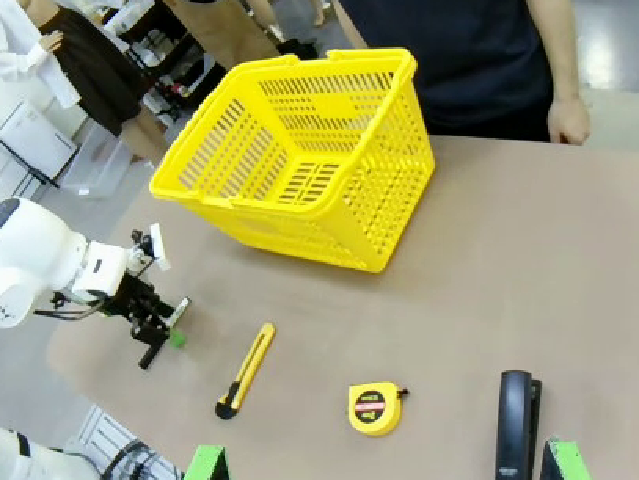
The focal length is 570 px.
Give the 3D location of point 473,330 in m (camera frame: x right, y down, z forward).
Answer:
(0.173, 0.101, 0.622)

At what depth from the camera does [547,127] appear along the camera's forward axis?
0.96 m

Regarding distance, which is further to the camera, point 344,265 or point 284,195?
point 284,195

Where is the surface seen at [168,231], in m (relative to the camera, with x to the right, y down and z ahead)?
(-0.289, -0.019, 1.071)

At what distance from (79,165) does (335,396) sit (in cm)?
313.4

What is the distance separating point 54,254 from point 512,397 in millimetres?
574

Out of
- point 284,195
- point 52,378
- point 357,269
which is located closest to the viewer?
point 357,269

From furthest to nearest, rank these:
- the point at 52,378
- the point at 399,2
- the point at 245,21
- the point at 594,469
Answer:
the point at 52,378 → the point at 245,21 → the point at 399,2 → the point at 594,469

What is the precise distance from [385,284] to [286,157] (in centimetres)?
33.2

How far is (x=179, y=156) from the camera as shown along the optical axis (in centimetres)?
82.3

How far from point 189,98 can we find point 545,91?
98.50 inches

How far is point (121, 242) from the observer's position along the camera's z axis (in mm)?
1156

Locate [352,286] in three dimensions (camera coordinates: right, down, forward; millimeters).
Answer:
(43, 61, 752)

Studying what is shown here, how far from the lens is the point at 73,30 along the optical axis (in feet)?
6.82

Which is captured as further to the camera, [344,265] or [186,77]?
[186,77]

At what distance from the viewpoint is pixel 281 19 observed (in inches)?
132.15

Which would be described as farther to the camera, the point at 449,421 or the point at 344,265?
the point at 344,265

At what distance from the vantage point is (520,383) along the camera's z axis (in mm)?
498

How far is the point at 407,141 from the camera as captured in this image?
27.73 inches

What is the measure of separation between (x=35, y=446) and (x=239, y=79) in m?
0.75

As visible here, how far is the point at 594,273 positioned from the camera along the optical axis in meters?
0.58

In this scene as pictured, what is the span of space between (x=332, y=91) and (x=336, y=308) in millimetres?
303

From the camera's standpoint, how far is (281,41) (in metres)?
2.77
